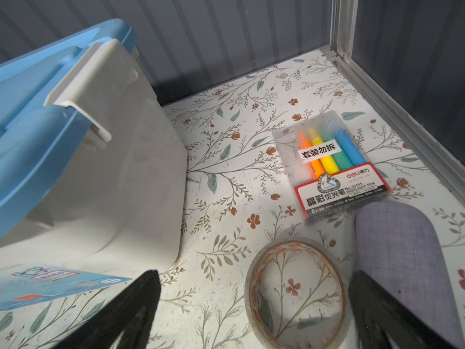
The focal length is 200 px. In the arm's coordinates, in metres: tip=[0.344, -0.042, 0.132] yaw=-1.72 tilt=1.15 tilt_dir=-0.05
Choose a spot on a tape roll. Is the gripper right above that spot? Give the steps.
Tape roll: pixel (297, 297)
Spot straight below the gripper: (281, 307)
Offset right in the picture: about 0.016 m
Offset up in the picture: about 0.007 m
Picture right, in the arm's axes = (cos(yaw), sin(yaw)) = (cos(-1.72), sin(-1.72)) = (-0.149, -0.989)
Picture up, in the arm's axes = (-sin(yaw), cos(yaw)) = (0.989, -0.149)
Move = offset right * picture right + offset up * picture up = 0.016 * (-0.149, -0.989) + 0.007 * (0.989, -0.149) = (0.005, -0.017) m
Target = tip + move = (0.344, -0.042) + (0.005, -0.017) = (0.349, -0.059) m
Length of the move = sqrt(0.005^2 + (-0.017)^2) = 0.018 m
Lined up (within 0.02 m)? 0.018 < 0.02, so yes
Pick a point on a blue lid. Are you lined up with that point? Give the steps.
Blue lid: pixel (35, 135)
Spot straight below the gripper: (281, 307)
Offset right in the picture: about -0.101 m
Offset up in the picture: about 0.059 m
Picture right, in the arm's axes = (cos(yaw), sin(yaw)) = (cos(-1.72), sin(-1.72)) = (-0.149, -0.989)
Picture up, in the arm's axes = (-sin(yaw), cos(yaw)) = (0.989, -0.149)
Move = offset right * picture right + offset up * picture up = -0.101 * (-0.149, -0.989) + 0.059 * (0.989, -0.149) = (0.073, 0.091) m
Target = tip + move = (0.344, -0.042) + (0.073, 0.091) = (0.417, 0.049) m
Length of the move = sqrt(0.073^2 + 0.091^2) = 0.117 m
Lined up (within 0.02 m)? 0.117 >= 0.02, so no
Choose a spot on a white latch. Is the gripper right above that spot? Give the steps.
White latch: pixel (91, 87)
Spot straight below the gripper: (281, 307)
Offset right in the picture: about -0.098 m
Offset up in the picture: about 0.106 m
Picture right, in the arm's axes = (cos(yaw), sin(yaw)) = (cos(-1.72), sin(-1.72)) = (-0.149, -0.989)
Picture up, in the arm's axes = (-sin(yaw), cos(yaw)) = (0.989, -0.149)
Move = offset right * picture right + offset up * picture up = -0.098 * (-0.149, -0.989) + 0.106 * (0.989, -0.149) = (0.119, 0.081) m
Target = tip + move = (0.344, -0.042) + (0.119, 0.081) = (0.463, 0.039) m
Length of the move = sqrt(0.119^2 + 0.081^2) = 0.144 m
Lined up (within 0.02 m)? 0.144 >= 0.02, so no
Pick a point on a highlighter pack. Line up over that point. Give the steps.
Highlighter pack: pixel (335, 179)
Spot straight below the gripper: (281, 307)
Offset right in the picture: about 0.075 m
Offset up in the picture: about 0.110 m
Picture right, in the arm's axes = (cos(yaw), sin(yaw)) = (cos(-1.72), sin(-1.72)) = (-0.149, -0.989)
Picture up, in the arm's axes = (-sin(yaw), cos(yaw)) = (0.989, -0.149)
Move = offset right * picture right + offset up * picture up = 0.075 * (-0.149, -0.989) + 0.110 * (0.989, -0.149) = (0.098, -0.091) m
Target = tip + move = (0.344, -0.042) + (0.098, -0.091) = (0.442, -0.133) m
Length of the move = sqrt(0.098^2 + (-0.091)^2) = 0.134 m
Lined up to begin with (within 0.02 m)? 0.134 >= 0.02, so no
